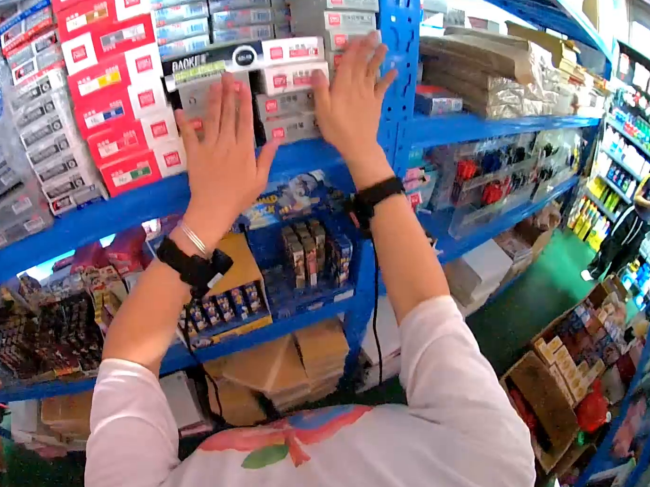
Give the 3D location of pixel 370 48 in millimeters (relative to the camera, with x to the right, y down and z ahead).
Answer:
(66, -250, 313)

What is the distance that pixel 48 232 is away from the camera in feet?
0.868

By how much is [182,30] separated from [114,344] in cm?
47.1

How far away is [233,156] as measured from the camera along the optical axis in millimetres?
302

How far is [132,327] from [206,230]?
5.71 inches

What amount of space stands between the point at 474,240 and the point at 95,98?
1.108m

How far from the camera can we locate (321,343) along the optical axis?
2.974 feet

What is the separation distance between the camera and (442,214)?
3.151ft

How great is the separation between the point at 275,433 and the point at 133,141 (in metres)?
0.386

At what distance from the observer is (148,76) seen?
240 millimetres

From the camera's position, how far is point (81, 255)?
1.666 feet

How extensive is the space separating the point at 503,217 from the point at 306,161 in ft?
2.802

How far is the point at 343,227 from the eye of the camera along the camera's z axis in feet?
2.274

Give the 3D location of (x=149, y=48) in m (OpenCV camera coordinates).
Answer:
(-0.186, -0.218, 0.223)

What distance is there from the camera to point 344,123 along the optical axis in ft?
1.101

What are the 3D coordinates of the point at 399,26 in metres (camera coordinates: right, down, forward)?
(0.117, -0.310, 0.324)

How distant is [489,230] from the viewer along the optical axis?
1.008 metres
